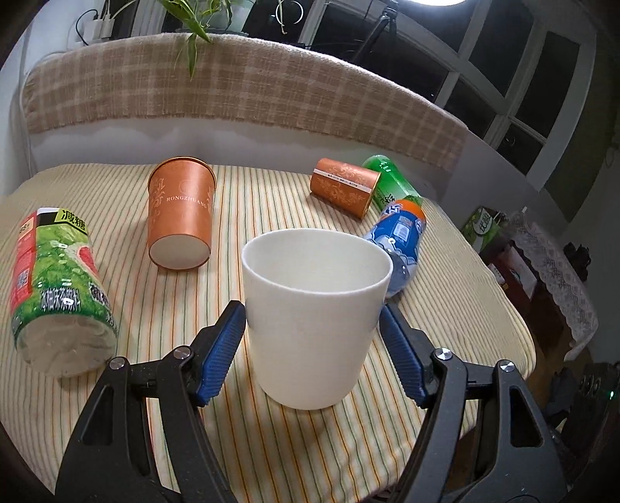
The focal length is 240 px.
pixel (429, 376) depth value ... 64 mm
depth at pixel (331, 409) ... 144 mm
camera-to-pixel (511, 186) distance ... 638 mm
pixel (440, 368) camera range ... 65 mm
